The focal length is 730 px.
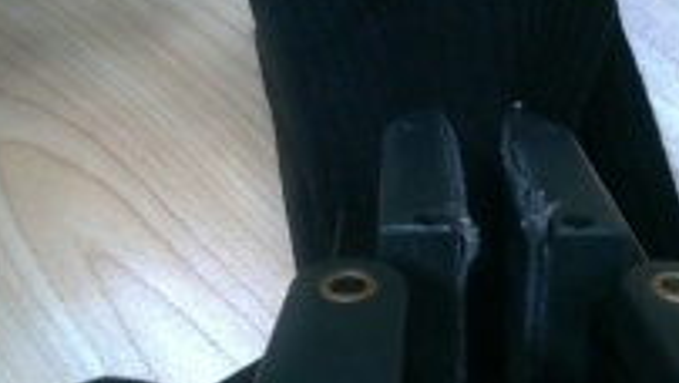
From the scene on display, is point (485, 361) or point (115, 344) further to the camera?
point (115, 344)

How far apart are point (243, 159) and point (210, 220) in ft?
0.047

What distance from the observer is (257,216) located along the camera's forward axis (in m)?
0.153

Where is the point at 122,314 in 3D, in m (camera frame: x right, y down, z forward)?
(-0.044, 0.025, 0.154)

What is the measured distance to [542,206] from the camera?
8.1cm

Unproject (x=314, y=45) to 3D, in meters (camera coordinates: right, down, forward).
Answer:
(-0.004, -0.023, 0.114)

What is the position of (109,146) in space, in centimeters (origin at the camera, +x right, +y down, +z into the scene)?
(-5.1, -1.0, 16.6)

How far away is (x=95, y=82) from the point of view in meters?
0.172

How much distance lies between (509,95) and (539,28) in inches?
0.45

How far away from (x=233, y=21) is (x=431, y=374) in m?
0.111

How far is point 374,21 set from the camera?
0.110 metres

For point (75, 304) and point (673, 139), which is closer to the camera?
point (673, 139)

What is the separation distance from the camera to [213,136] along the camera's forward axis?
6.33 inches

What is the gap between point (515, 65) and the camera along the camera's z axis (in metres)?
0.106

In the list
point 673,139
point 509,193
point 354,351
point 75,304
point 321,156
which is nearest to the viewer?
point 354,351

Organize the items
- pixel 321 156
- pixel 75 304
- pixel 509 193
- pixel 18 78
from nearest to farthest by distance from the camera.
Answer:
pixel 509 193 < pixel 321 156 < pixel 75 304 < pixel 18 78

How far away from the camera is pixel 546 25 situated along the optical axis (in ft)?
0.352

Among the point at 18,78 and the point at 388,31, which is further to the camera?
the point at 18,78

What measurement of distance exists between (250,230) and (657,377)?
10.1cm

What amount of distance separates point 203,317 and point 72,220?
38 millimetres

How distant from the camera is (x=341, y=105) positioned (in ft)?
0.369

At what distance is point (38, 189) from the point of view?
16.7 cm
